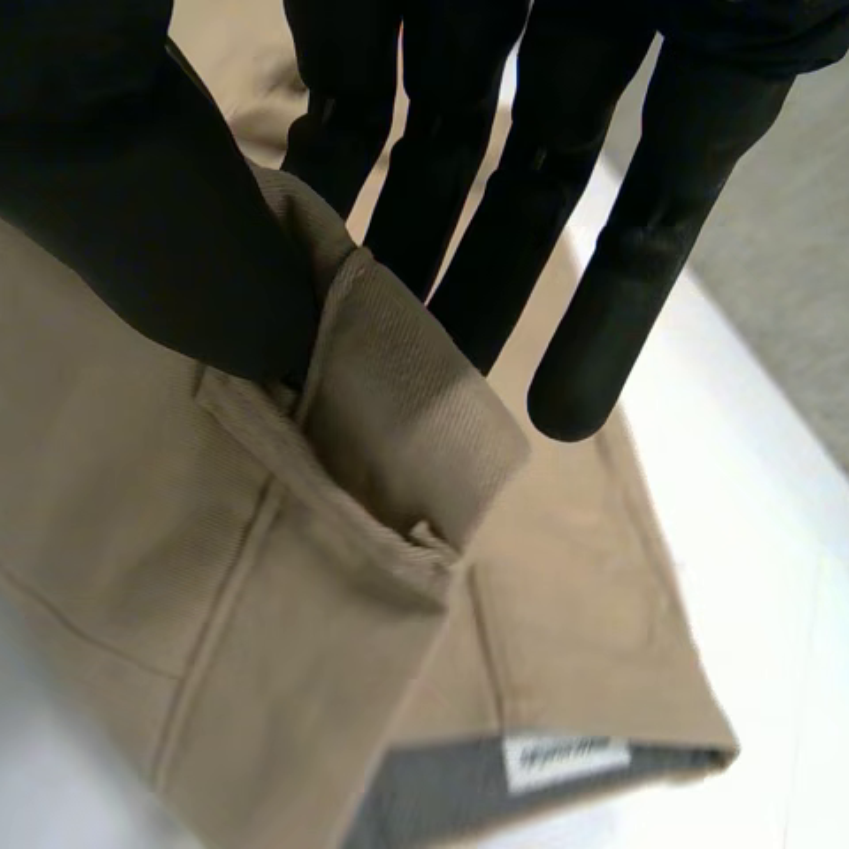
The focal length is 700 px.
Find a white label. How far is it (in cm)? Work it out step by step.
Position in the image: (554, 764)
Endpoints: (566, 736), (566, 780)
Size in pixels = 780 − 736 = 44 px
Real size ≈ 1.6 cm
Depth = focal length × real size ÷ size in pixels = 700 × 1.6 ÷ 44 = 25.5 cm
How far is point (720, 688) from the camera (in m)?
0.340
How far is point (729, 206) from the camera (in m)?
0.636
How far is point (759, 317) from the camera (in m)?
0.658
